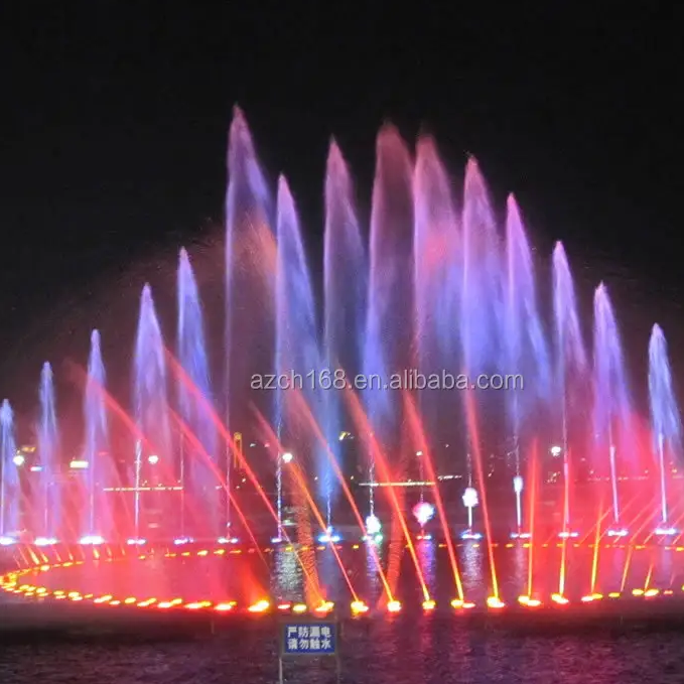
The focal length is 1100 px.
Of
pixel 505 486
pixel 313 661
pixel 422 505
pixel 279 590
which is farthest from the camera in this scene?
pixel 505 486

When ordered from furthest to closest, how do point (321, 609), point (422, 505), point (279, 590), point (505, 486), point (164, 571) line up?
1. point (505, 486)
2. point (422, 505)
3. point (164, 571)
4. point (279, 590)
5. point (321, 609)

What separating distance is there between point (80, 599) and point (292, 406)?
24082 millimetres

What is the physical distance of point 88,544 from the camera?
30.3 metres

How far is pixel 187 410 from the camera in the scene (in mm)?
37752

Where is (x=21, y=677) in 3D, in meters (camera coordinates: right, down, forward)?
(-3.08, 3.23, 10.59)

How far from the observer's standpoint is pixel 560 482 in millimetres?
55442

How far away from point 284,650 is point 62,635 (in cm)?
578

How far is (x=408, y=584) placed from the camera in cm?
1791

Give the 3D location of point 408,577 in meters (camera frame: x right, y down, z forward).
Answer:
(1.17, 4.16, 19.17)

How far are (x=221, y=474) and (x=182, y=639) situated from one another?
29.3 meters

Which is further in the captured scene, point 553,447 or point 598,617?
point 553,447

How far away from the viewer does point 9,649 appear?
1233cm

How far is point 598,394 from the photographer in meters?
41.6

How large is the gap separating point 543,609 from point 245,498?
111 feet

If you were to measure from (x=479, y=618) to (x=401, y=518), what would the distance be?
1089 inches

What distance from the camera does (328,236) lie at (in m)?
29.9

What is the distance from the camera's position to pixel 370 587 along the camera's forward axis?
17.5m

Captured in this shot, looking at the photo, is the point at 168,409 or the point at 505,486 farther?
the point at 505,486

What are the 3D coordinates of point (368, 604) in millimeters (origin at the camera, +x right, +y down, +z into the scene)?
(363, 3658, 15133)

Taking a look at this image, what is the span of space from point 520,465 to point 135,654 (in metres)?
41.2

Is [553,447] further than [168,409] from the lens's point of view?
Yes

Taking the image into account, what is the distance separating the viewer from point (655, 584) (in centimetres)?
1684
